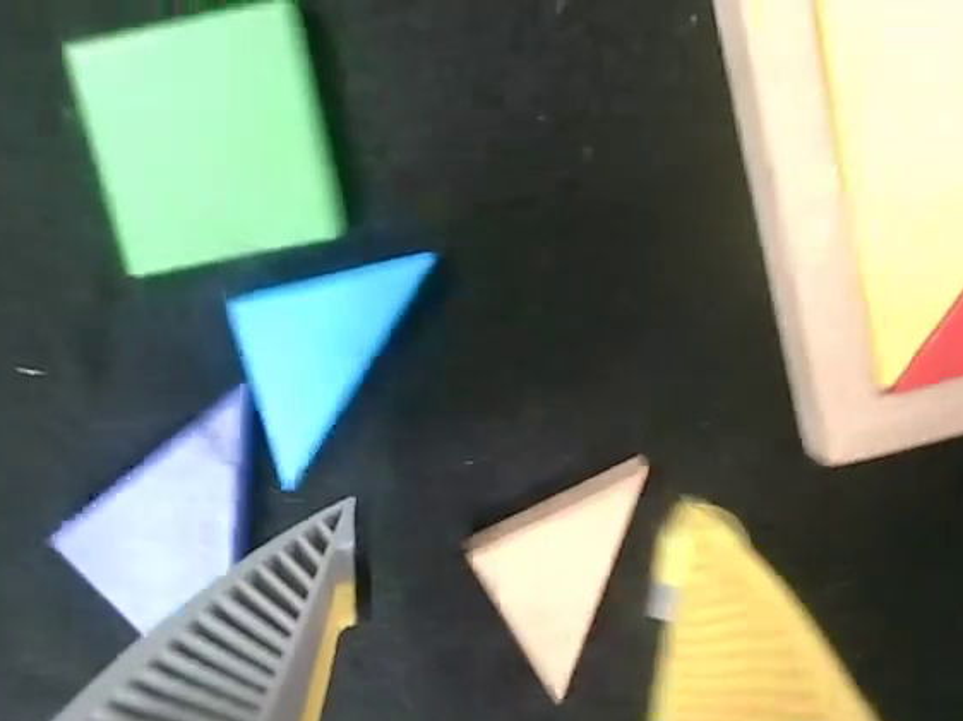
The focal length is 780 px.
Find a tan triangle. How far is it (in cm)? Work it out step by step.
Location: (556, 567)
Edges: (477, 533), (605, 581)
Size in the image = √((605 − 477)² + (581 − 533)²) = 137 px
True size ≈ 2.4 cm
Depth = focal length × true size ÷ size in the image = 780 × 2.4 ÷ 137 = 13.7 cm
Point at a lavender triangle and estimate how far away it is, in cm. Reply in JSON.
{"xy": [163, 516], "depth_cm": 13.4}
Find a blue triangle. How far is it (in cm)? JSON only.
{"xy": [319, 351], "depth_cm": 12.4}
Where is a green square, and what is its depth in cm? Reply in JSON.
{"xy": [204, 139], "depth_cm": 11.7}
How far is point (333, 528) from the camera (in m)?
0.116
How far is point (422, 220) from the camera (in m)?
0.127
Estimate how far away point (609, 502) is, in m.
0.134
